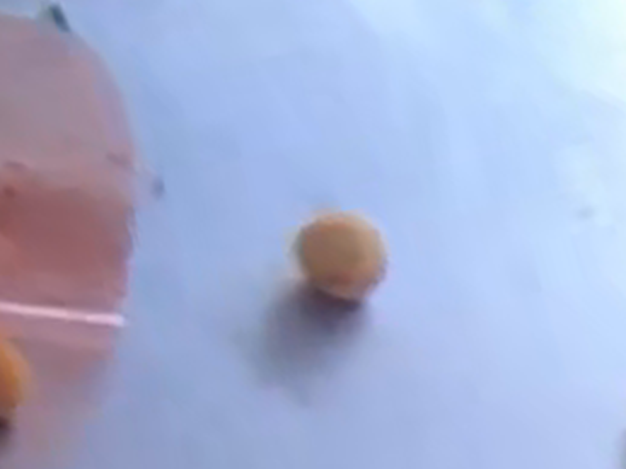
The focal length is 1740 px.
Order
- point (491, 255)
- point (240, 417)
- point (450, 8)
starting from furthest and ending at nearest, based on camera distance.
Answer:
point (450, 8), point (491, 255), point (240, 417)

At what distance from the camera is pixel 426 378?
0.68 meters

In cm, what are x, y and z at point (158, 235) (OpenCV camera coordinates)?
(-6.3, 0.1, 71.5)

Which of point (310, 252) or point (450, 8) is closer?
point (310, 252)

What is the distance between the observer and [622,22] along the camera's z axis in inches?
33.54

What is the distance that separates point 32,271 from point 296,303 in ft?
0.34

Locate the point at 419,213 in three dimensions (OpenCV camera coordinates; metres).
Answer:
(0.044, -0.009, 0.745)

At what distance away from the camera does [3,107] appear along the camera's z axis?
0.72 metres

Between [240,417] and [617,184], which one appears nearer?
[240,417]

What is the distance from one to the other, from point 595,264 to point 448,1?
0.17 meters

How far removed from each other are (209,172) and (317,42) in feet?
0.33

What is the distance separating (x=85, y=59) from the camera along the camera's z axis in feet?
2.35

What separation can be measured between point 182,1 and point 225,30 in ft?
0.08

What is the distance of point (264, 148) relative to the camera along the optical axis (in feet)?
2.48

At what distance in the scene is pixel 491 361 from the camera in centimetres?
69.3

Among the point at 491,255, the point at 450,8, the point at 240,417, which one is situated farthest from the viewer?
the point at 450,8

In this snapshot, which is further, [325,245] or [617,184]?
[617,184]

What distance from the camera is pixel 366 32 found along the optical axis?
81.7cm

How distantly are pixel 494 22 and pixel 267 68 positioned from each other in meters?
0.12

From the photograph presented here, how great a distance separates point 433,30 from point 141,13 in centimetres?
13.8

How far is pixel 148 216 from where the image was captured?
718 millimetres

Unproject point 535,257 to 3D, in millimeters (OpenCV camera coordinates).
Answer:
(92, 9, 740)

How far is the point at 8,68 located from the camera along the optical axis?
2.352ft
